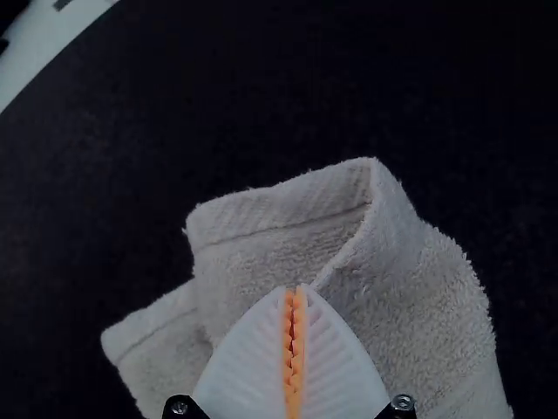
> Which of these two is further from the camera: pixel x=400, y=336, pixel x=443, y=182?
Comparing pixel x=400, y=336 with pixel x=443, y=182, the object at greater depth is pixel x=443, y=182.
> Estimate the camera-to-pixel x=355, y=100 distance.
The distance from the camera to pixel x=355, y=100 is 25.0 centimetres.
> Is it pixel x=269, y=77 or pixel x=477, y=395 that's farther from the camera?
When pixel x=269, y=77 and pixel x=477, y=395 are compared by camera distance, the farther is pixel x=269, y=77.
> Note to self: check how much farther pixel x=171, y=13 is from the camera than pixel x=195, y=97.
Pixel x=171, y=13 is farther from the camera than pixel x=195, y=97 by 6.0 centimetres.
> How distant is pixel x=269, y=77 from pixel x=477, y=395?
Pixel x=477, y=395 and pixel x=269, y=77 sit about 21.3 centimetres from each other.
